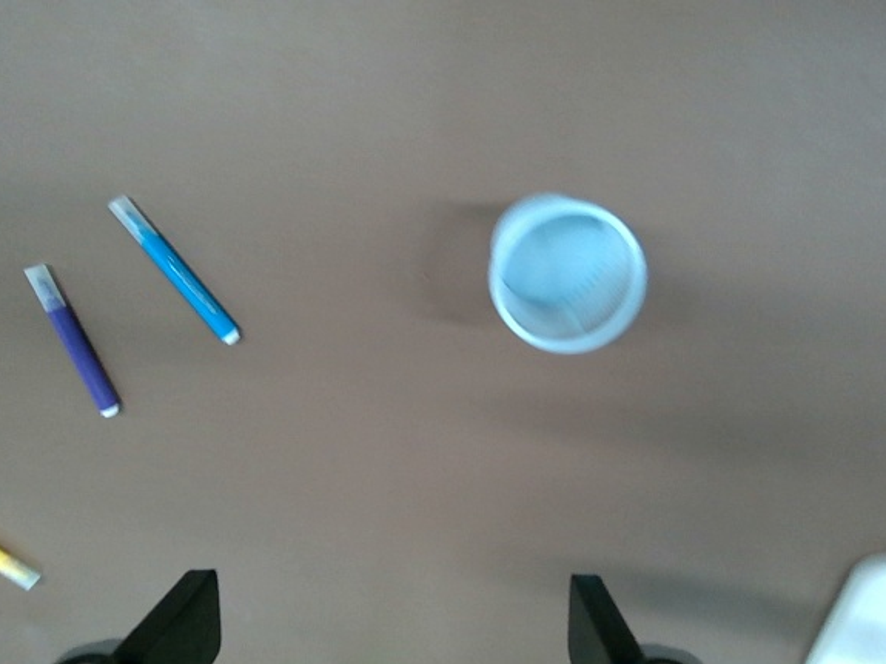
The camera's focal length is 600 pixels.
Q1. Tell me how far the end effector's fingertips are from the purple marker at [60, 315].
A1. Close to 44.1 cm.

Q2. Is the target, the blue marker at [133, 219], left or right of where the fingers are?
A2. Left, judging by the image.

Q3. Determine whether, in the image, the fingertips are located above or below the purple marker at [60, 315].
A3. In the image, the fingertips are below the purple marker at [60, 315].

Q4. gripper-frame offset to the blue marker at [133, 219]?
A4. You'd move 21.8 cm to the left, 14.1 cm up and 30.5 cm forward.

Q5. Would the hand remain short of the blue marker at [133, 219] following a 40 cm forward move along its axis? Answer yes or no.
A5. no

